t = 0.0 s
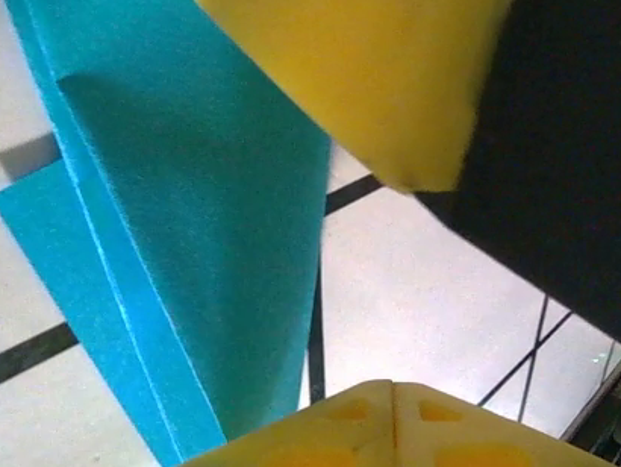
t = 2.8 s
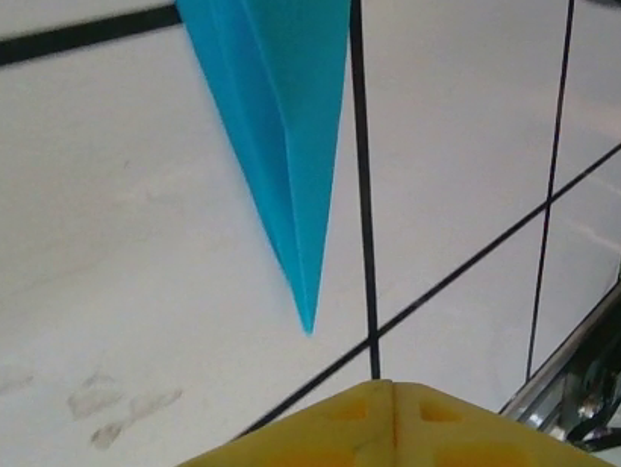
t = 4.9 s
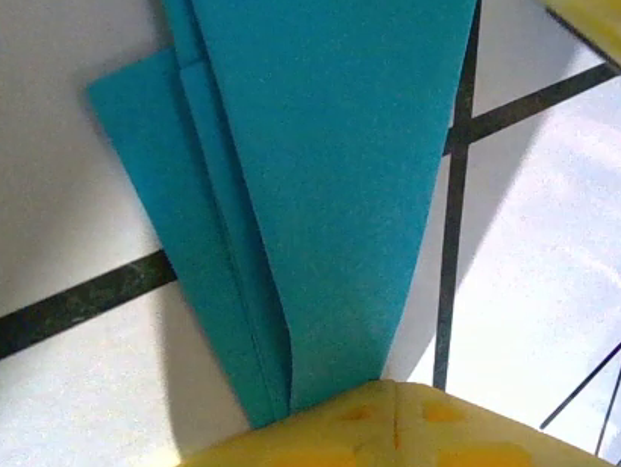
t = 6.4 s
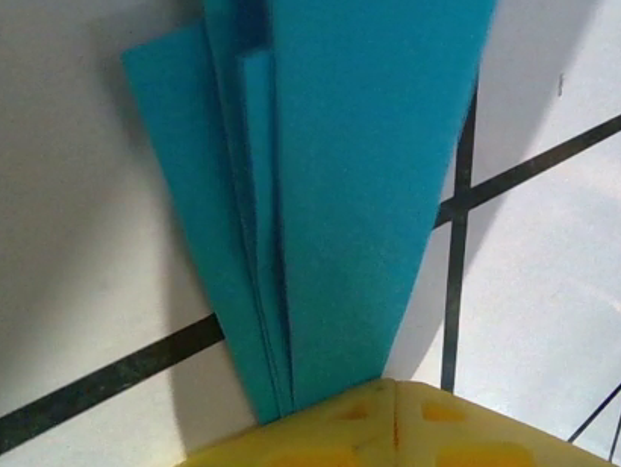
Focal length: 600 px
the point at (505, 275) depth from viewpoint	4.2 inches
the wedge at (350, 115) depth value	2.4 inches
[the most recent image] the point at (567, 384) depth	6.0 inches
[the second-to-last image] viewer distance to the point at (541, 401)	5.9 inches
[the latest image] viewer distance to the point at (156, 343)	2.5 inches
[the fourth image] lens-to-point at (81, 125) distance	2.0 inches
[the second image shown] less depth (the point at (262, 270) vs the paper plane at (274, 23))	the paper plane at (274, 23)
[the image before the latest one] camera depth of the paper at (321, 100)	2.3 inches
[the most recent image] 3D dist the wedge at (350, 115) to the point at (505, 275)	2.4 inches
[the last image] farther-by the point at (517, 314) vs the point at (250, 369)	1.8 inches
